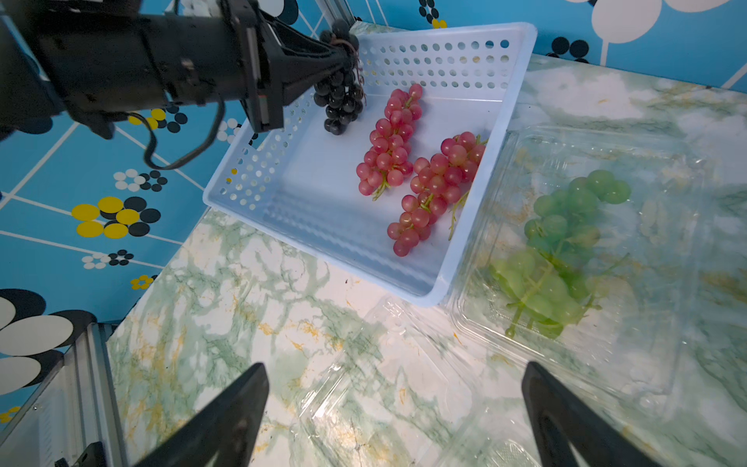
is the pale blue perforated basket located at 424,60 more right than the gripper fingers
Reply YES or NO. YES
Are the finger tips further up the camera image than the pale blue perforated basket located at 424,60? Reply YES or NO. NO
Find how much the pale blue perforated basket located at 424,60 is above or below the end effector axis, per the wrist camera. up: 0.117 m
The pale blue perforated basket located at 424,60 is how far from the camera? 0.311 m
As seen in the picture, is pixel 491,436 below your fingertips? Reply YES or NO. YES
